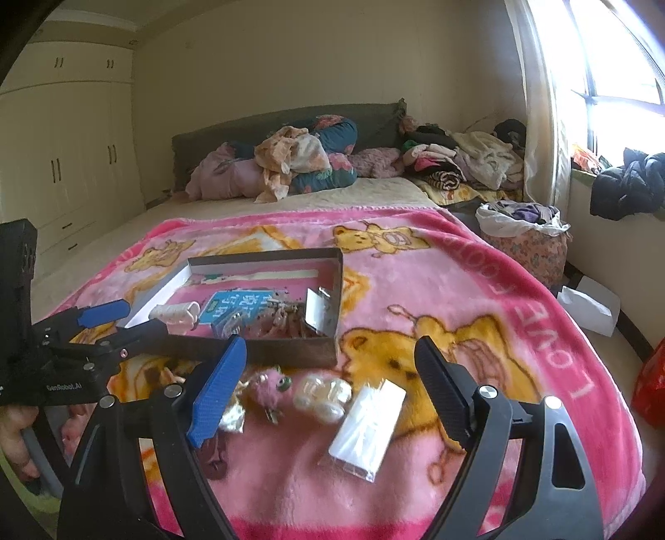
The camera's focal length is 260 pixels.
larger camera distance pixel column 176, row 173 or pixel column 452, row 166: Pixel column 176, row 173.
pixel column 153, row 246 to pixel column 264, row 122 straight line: 170 cm.
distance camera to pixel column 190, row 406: 7 cm.
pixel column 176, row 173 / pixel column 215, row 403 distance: 266 cm.
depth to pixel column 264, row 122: 187 cm.
